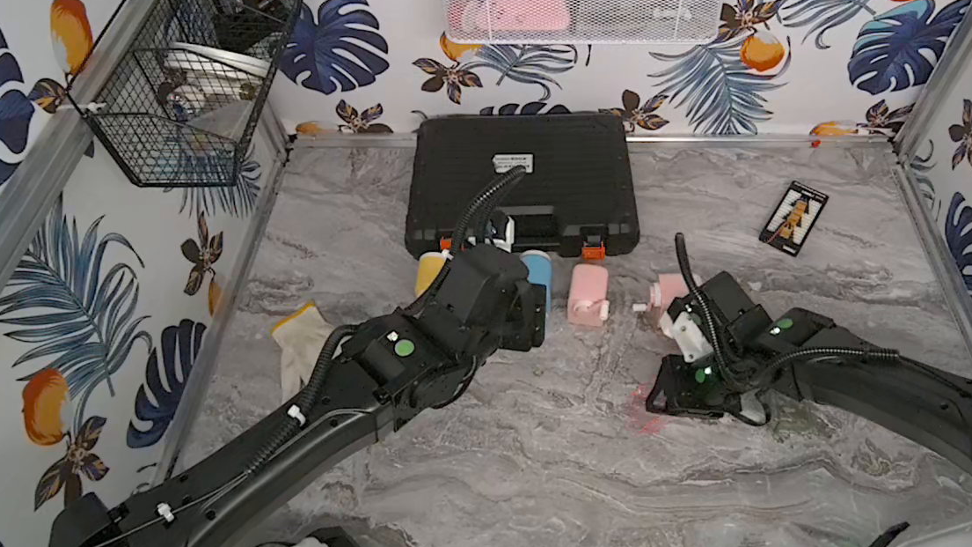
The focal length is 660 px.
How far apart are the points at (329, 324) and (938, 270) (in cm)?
98.6
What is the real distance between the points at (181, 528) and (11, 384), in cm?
39.9
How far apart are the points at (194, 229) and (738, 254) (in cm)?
86.3
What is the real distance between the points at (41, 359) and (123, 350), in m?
0.141
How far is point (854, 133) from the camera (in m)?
1.290
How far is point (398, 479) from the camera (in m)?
0.857
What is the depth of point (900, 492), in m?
0.839
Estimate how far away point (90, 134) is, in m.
0.724
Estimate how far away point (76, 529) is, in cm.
40.8
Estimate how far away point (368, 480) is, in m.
0.857
